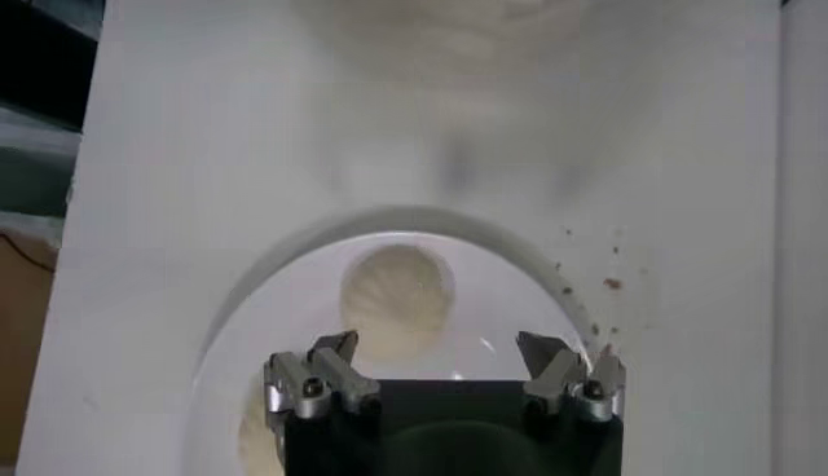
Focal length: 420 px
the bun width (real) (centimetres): 8.7
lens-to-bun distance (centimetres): 33.1
